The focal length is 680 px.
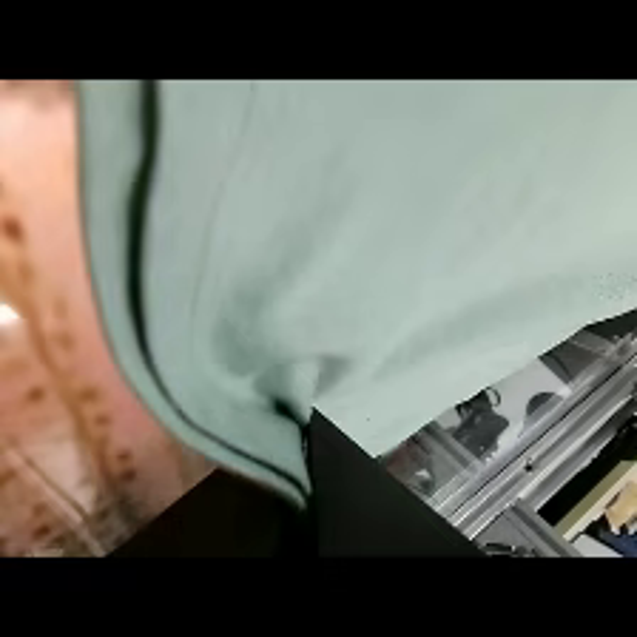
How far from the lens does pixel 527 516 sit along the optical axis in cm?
48.3

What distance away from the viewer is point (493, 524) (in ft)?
1.599
